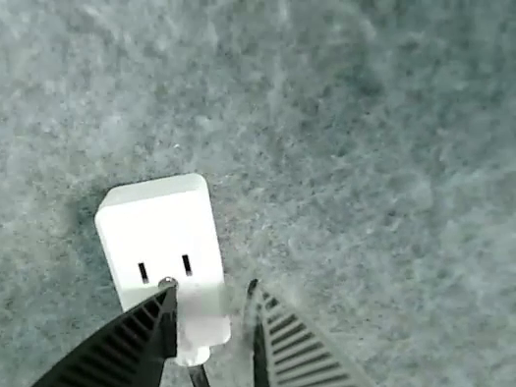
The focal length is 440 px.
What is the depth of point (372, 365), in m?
0.151
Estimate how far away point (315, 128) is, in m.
0.118
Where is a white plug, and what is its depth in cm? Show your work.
Pixel: (156, 231)
Endpoints: (114, 283), (221, 263)
Span in the image = √((221 − 114)² + (283 − 263)²) = 109 px
Actual span ≈ 3.1 cm
Depth = focal length × actual span ÷ span in the image = 440 × 3.1 ÷ 109 = 12.5 cm
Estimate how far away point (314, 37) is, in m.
0.109
